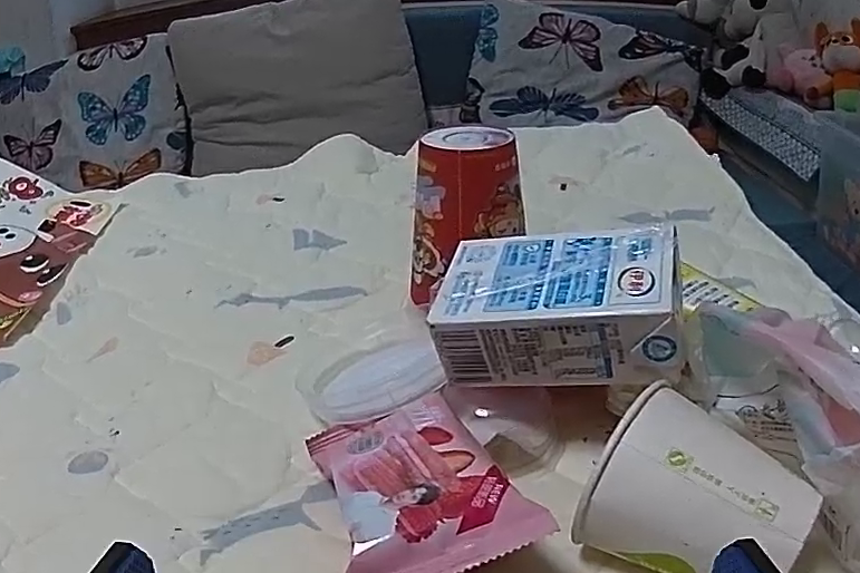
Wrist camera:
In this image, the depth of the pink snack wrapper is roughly 24.0 cm.
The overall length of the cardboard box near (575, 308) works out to 10.6 cm.
